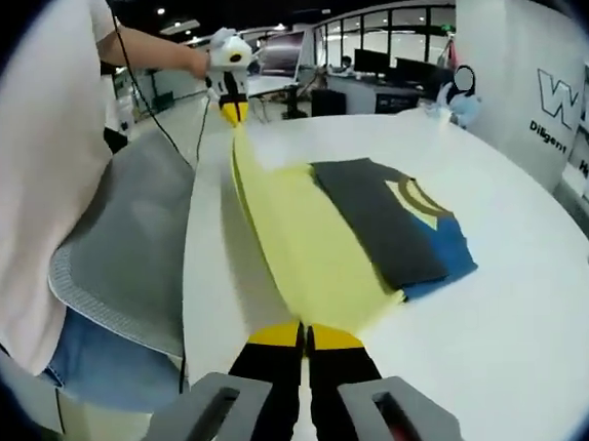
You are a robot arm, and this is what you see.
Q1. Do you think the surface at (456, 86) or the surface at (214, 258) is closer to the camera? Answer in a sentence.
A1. The surface at (214, 258) is nearer.

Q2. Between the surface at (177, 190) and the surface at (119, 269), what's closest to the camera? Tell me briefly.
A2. The surface at (119, 269), it seems.

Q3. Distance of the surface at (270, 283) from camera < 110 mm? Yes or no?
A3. no

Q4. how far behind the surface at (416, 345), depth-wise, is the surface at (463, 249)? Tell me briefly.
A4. Approximately 82 mm.

